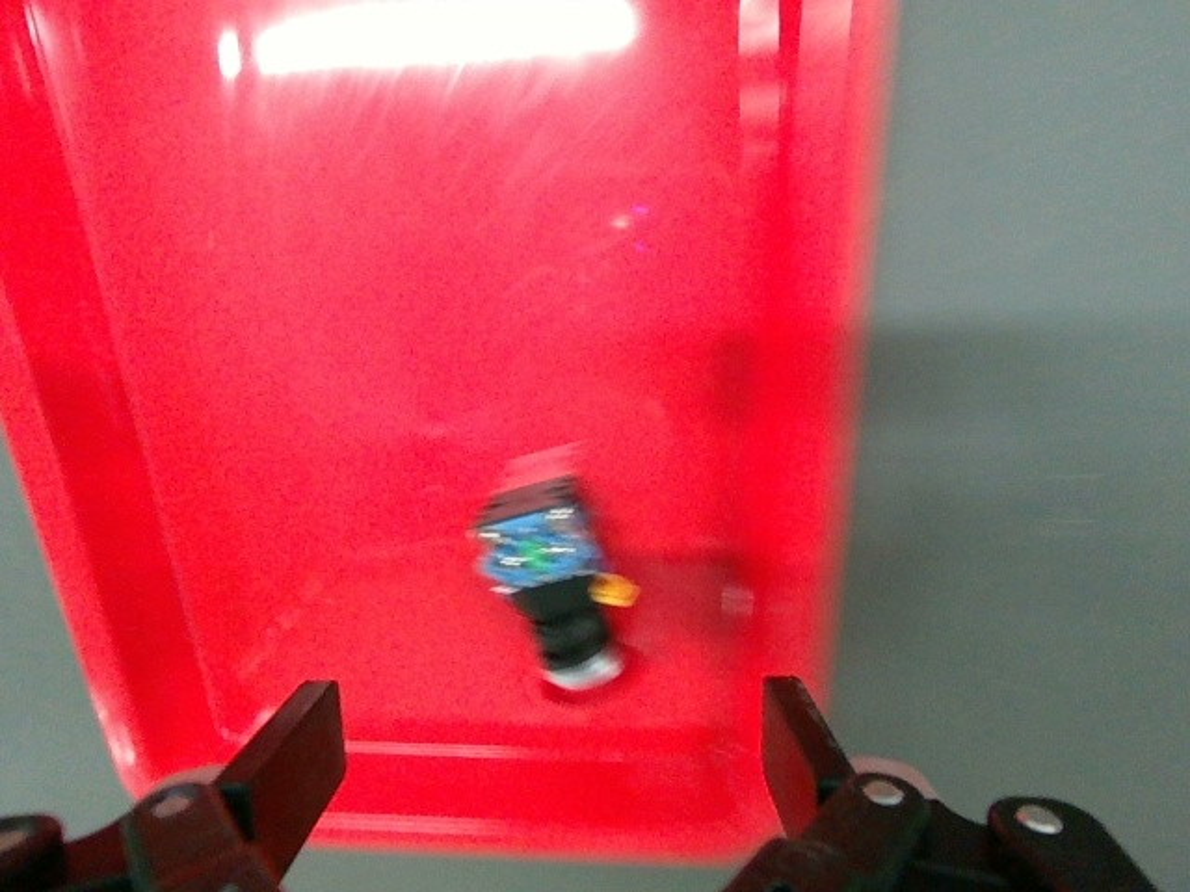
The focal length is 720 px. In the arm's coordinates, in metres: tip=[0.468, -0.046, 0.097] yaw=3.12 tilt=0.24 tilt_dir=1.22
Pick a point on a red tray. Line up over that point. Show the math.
Red tray: pixel (307, 298)
Where the gripper would land: (587, 571)
Gap right in the image ≈ -0.091 m
Gap up in the image ≈ 0.087 m
Image right, in the arm's axes = (cos(yaw), sin(yaw)) = (cos(3.12), sin(3.12)) = (-1.000, 0.022)
Image up, in the arm's axes = (-sin(yaw), cos(yaw)) = (-0.022, -1.000)
Move = gap right · image right + gap up · image up = -0.091 · (-1.000, 0.022) + 0.087 · (-0.022, -1.000) = (0.089, -0.089) m
Goal = tip + move = (0.468, -0.046) + (0.089, -0.089) = (0.557, -0.135) m
Length of the move = √(0.089² + (-0.089)²) = 0.126 m
Lined up before the move (within 0.02 m)? 0.126 ≥ 0.02, so no
